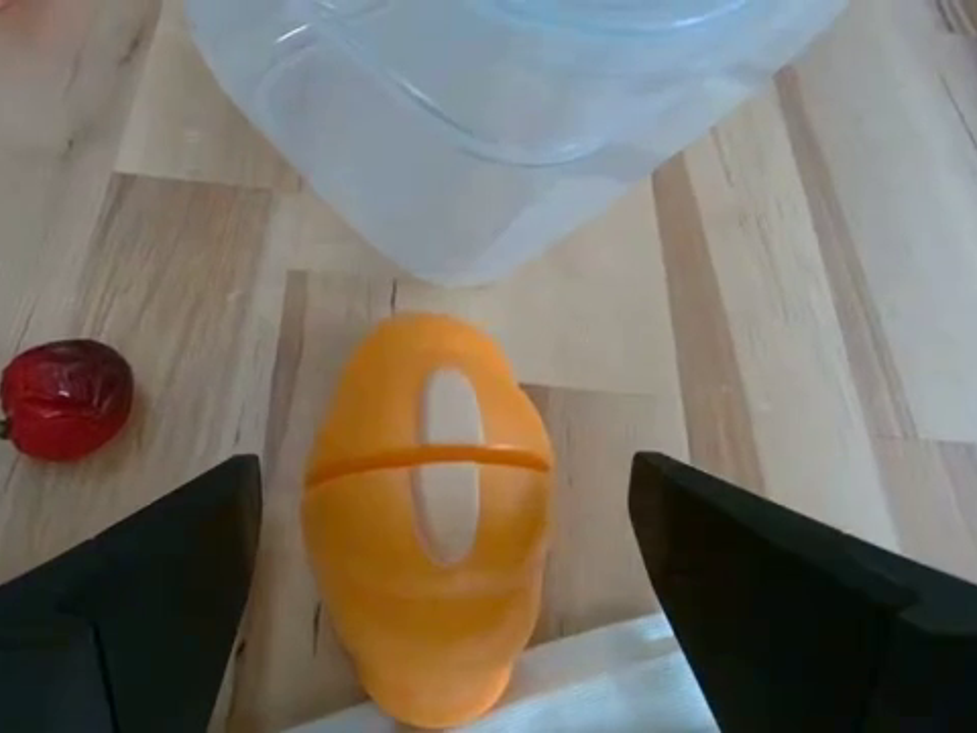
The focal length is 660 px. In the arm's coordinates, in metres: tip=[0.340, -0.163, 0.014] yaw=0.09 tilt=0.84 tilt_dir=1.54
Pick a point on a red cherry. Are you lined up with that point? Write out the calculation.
Red cherry: at (66, 398)
Spot straight below the gripper: (455, 480)
Gap right in the image ≈ -0.068 m
Gap up in the image ≈ 0.015 m
Image right, in the arm's axes = (cos(yaw), sin(yaw)) = (cos(0.09), sin(0.09)) = (0.996, 0.090)
Image up, in the arm's axes = (-sin(yaw), cos(yaw)) = (-0.090, 0.996)
Move = gap right * image right + gap up * image up = -0.068 * (0.996, 0.090) + 0.015 * (-0.090, 0.996) = (-0.069, 0.009) m
Target = tip + move = (0.340, -0.163) + (-0.069, 0.009) = (0.271, -0.154) m
Distance to move = sqrt((-0.069)^2 + 0.009^2) = 0.070 m
Lined up (within 0.02 m)? 0.070 >= 0.02, so no
